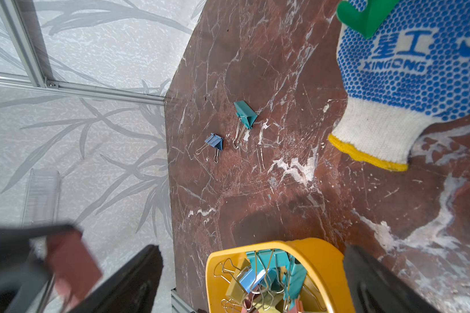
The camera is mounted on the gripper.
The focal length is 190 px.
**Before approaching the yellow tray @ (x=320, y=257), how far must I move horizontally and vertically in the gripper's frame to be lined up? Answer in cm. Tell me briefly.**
The gripper should go 6.1 centimetres right and 7.7 centimetres down.

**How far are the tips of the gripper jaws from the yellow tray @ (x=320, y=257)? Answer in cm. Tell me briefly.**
I'd put it at 11.1 centimetres.

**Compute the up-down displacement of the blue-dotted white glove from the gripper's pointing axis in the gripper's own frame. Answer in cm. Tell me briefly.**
Around 7.2 centimetres up, I think.

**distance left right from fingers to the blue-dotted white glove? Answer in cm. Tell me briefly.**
Should be 13.5 centimetres right.

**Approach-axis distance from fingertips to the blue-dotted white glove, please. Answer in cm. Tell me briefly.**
Something like 9.0 centimetres.

